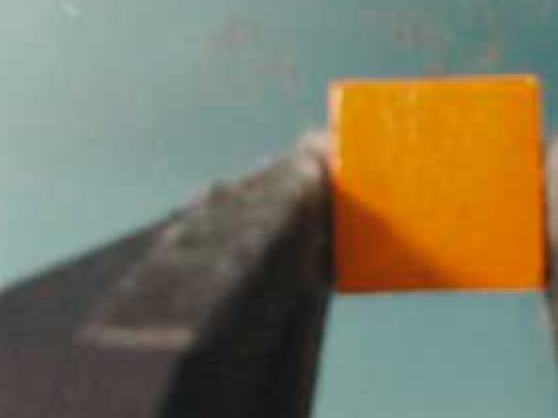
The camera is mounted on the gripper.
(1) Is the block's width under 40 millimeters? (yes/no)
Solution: Yes.
